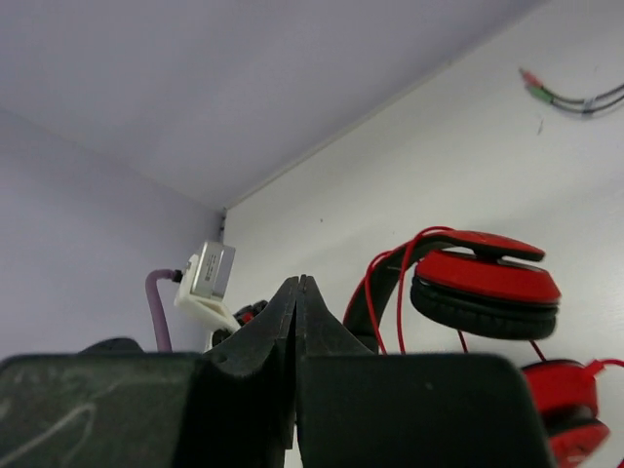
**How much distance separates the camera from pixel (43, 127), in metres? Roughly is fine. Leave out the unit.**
0.73

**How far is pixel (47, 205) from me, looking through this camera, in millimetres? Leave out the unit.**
692

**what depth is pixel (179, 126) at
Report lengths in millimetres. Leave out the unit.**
725

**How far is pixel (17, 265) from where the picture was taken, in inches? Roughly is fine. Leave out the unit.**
25

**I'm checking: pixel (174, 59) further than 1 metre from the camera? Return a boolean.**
False

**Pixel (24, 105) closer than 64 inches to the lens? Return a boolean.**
True

